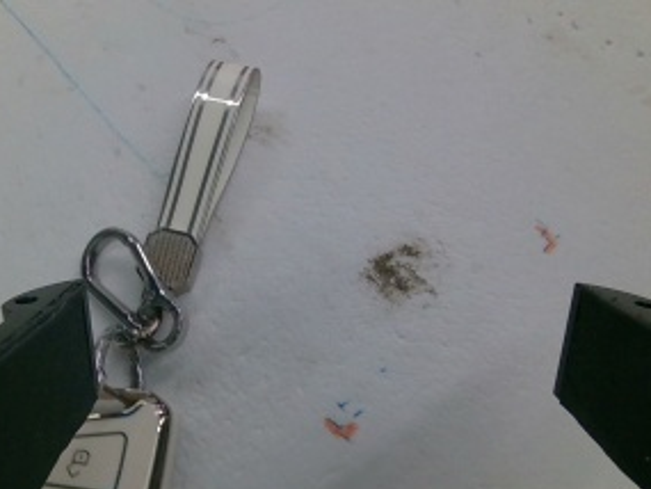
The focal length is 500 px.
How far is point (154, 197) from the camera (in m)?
0.172
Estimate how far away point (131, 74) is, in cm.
20.0
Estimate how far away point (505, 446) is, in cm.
13.7
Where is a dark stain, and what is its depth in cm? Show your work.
Location: (391, 270)
Endpoints: (367, 280), (420, 268)
Size in the image = sqrt((420 - 367)^2 + (280 - 268)^2) = 54 px
True size: about 1.9 cm
Distance = focal length * true size / size in the image = 500 * 1.9 / 54 = 17.6 cm
